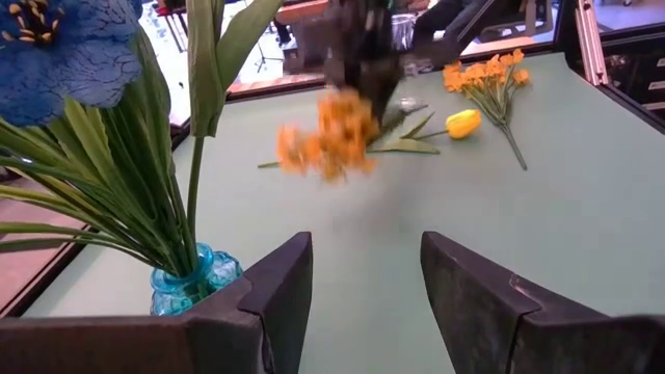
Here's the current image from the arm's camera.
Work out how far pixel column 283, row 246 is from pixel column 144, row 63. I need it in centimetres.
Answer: 9.0 centimetres.
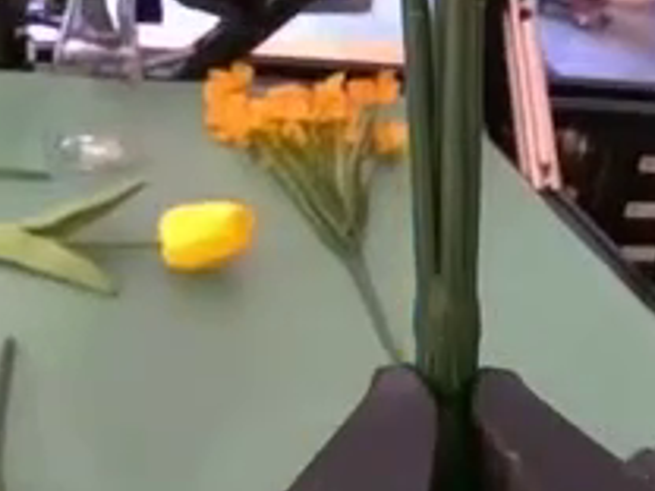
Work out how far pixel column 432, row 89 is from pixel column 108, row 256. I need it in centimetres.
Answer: 43.8 centimetres.
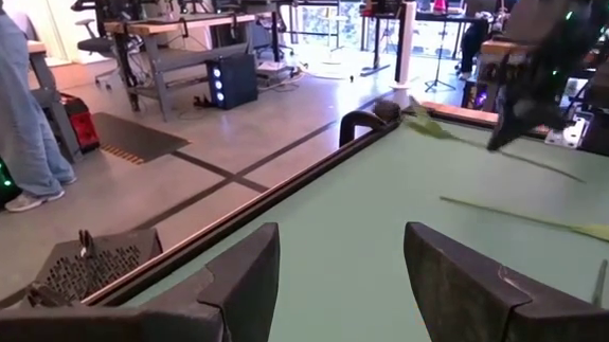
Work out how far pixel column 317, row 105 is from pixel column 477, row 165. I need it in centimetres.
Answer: 276.2 centimetres.
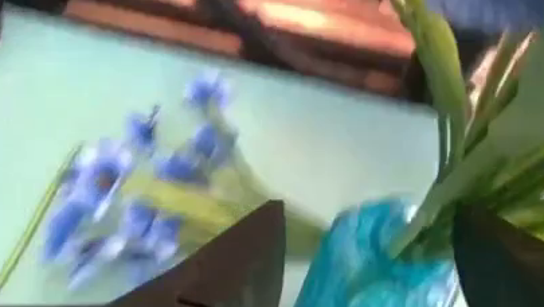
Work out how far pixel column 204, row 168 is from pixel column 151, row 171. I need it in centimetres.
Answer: 3.2 centimetres.
